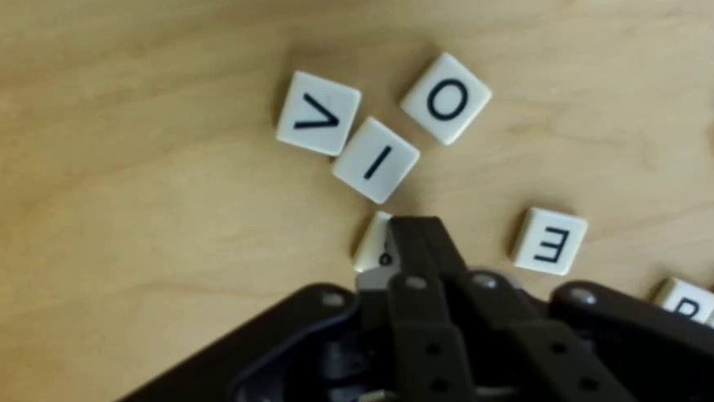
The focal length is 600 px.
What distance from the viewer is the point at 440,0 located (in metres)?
0.155

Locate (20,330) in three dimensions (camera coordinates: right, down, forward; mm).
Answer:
(-95, 37, 164)

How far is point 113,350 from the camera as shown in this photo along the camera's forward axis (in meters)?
0.172

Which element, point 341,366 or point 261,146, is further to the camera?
point 261,146

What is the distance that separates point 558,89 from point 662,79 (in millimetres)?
31

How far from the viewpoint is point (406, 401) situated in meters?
0.086

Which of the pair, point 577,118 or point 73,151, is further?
point 577,118

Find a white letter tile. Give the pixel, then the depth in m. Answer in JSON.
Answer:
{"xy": [371, 249], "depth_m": 0.177}

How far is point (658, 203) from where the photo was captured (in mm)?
192

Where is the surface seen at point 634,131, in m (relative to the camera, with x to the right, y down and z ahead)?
(0.080, -0.020, 0.181)

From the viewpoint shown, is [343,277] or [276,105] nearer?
[276,105]

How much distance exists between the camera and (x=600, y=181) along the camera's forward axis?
0.184 m

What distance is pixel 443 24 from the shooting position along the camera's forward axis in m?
0.157

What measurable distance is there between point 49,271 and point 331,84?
3.64 inches

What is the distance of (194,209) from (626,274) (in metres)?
0.137

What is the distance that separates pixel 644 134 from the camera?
18.2 centimetres

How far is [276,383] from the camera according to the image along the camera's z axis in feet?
0.334

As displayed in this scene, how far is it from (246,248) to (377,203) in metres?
0.039
